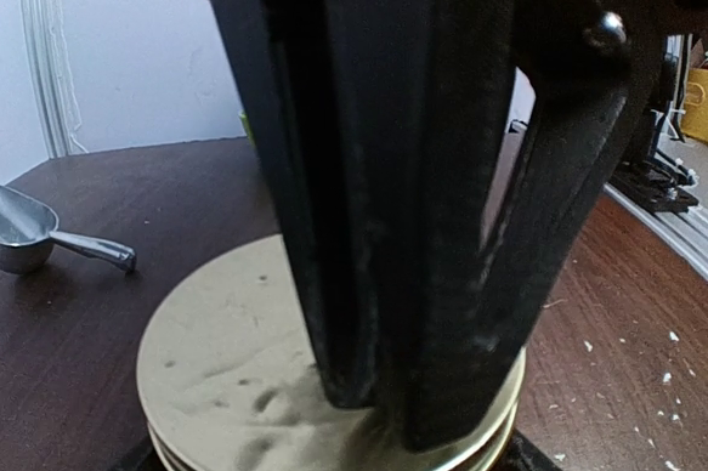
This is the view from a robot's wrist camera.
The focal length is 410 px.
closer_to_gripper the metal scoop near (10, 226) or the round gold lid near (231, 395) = round gold lid
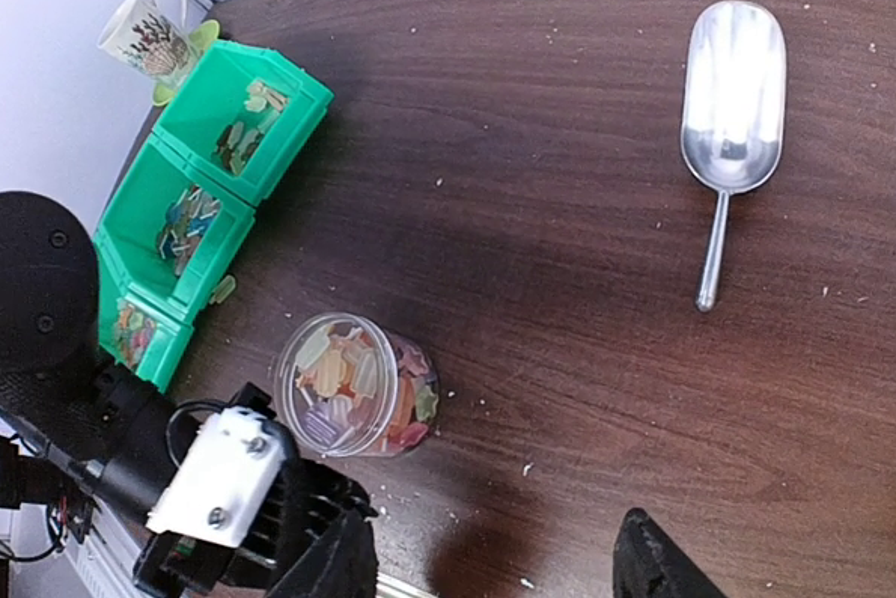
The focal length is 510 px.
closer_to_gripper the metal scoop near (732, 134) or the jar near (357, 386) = jar
